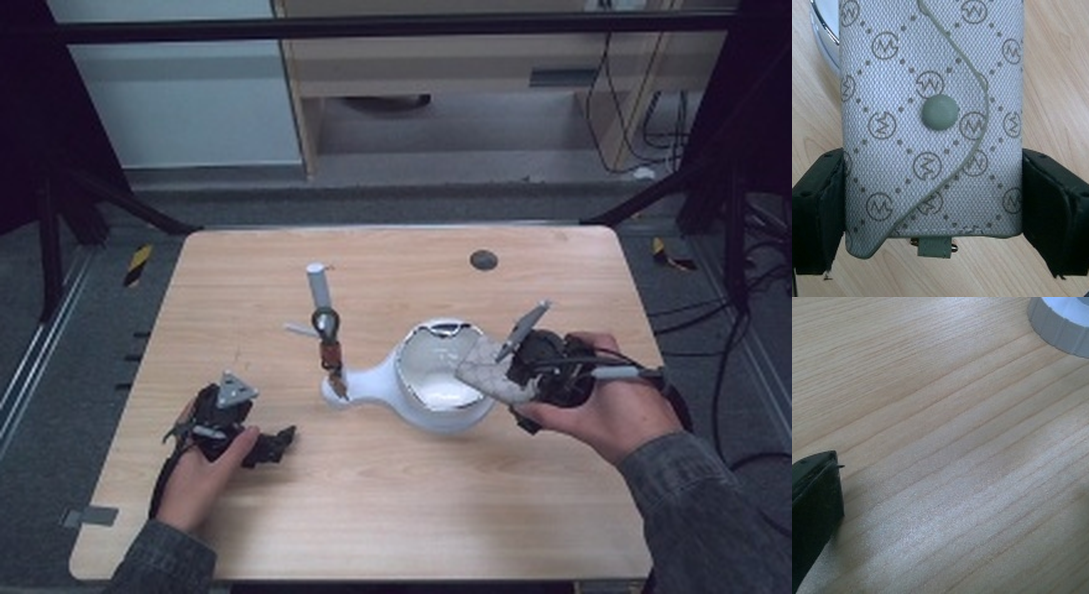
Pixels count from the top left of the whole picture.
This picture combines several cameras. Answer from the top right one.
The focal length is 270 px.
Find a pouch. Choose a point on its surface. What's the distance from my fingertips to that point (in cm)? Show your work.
Where the fingertips would meet: at (930, 163), depth ≈ 11.2 cm
Pouch: at (932, 116), depth ≈ 7.7 cm
Ahead = object depth - fingertip depth = 7.7 - 11.2 = -3.5 cm
Right of the fingertips ≈ -0.2 cm
Down from the fingertips ≈ -1.6 cm
Distance = sqrt(ahead^2 + right^2 + down^2) = sqrt((-3.5)^2 + (-0.2)^2 + (-1.6)^2) = 3.9 cm
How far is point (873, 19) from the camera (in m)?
0.078
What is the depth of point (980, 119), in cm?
8.0
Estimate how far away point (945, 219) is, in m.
0.082
